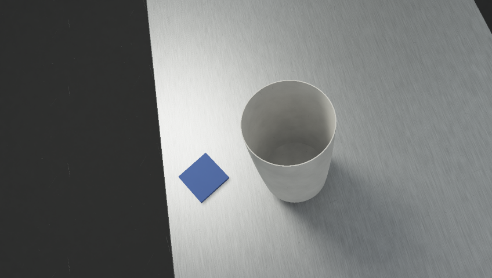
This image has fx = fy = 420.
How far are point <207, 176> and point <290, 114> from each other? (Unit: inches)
7.9 inches

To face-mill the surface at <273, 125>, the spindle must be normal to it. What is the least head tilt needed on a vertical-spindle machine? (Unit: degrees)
88°

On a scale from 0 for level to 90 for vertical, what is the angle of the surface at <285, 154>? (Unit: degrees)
0°

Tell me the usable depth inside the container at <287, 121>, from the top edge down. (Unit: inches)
8.3 inches

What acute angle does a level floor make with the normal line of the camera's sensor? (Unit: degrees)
65°

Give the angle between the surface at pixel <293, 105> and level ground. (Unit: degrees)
89°

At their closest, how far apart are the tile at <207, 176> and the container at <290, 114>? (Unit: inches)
2.4 inches

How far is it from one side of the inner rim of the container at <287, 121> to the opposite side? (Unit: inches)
4.9 inches

